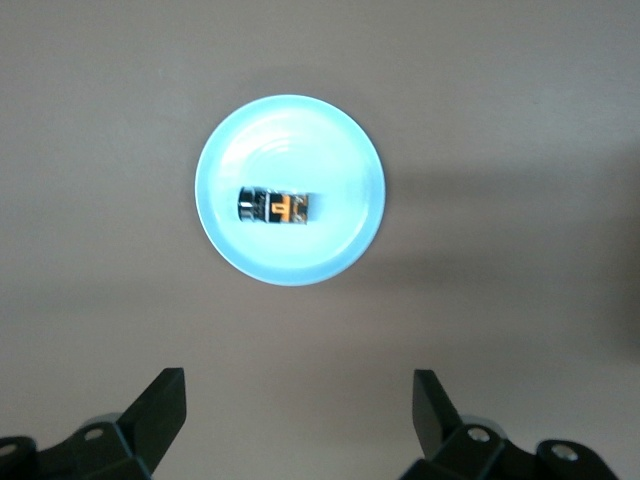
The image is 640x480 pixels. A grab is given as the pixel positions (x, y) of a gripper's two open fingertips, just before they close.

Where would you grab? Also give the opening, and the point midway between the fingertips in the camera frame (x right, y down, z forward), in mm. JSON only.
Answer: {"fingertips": [[274, 228], [276, 180]], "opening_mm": 48, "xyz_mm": [-48, -40, 389]}

